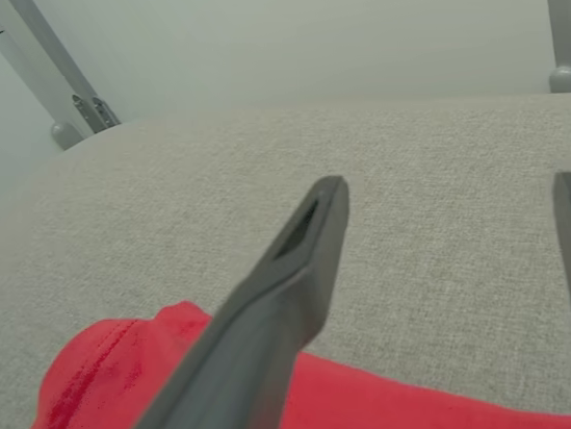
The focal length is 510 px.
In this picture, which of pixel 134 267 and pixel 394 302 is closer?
pixel 394 302

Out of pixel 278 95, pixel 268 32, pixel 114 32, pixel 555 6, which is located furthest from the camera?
pixel 114 32

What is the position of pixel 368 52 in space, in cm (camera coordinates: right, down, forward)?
(11.8, -24.0, 74.3)

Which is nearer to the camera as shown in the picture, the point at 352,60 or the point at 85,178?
the point at 85,178

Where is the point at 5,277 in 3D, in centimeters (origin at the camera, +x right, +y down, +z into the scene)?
(-19.6, 4.3, 44.0)

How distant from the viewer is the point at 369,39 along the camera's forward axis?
72.5 cm

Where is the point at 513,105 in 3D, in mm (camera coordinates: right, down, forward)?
(169, -81, 358)

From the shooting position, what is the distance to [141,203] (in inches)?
17.33

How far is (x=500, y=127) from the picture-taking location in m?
0.331

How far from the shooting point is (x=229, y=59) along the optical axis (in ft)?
3.017

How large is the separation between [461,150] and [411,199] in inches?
2.19

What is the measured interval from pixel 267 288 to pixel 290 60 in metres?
0.798

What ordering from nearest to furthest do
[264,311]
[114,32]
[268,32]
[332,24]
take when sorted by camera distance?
[264,311], [332,24], [268,32], [114,32]

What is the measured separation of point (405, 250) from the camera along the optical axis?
0.899 ft

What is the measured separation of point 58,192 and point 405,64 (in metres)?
0.456

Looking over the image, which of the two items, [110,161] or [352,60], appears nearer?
[110,161]

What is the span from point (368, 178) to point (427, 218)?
0.215 feet

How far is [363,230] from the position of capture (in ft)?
0.986

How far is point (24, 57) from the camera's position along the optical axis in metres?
1.099

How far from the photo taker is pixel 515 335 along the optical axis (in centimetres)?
20.9

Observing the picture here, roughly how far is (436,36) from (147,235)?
46.9 centimetres

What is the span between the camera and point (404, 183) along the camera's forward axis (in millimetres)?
318

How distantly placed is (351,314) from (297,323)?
0.581 ft
